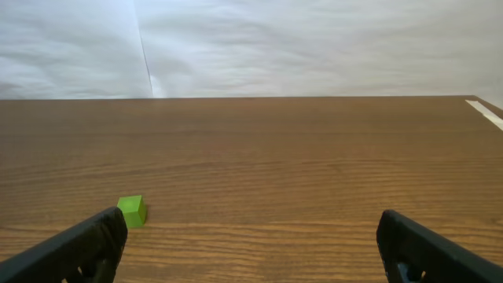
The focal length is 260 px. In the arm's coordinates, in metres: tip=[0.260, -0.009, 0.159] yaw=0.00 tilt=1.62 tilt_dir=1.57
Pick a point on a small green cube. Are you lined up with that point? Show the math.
Small green cube: pixel (132, 211)
Going straight down, the gripper lands: below the image
Gap right in the image ≈ -0.147 m
Gap up in the image ≈ 0.131 m
Image right, in the arm's axes = (cos(yaw), sin(yaw)) = (cos(0.00), sin(0.00)) = (1.000, 0.000)
Image up, in the arm's axes = (-sin(yaw), cos(yaw)) = (0.000, 1.000)
Move = gap right × image right + gap up × image up = -0.147 × (1.000, 0.000) + 0.131 × (0.000, 1.000) = (-0.147, 0.131) m
New position = tip + move = (0.260, -0.009) + (-0.147, 0.131) = (0.113, 0.122) m
Length of the move = √((-0.147)² + 0.131²) = 0.197 m
Lined up (within 0.02 m)? 0.197 ≥ 0.02, so no
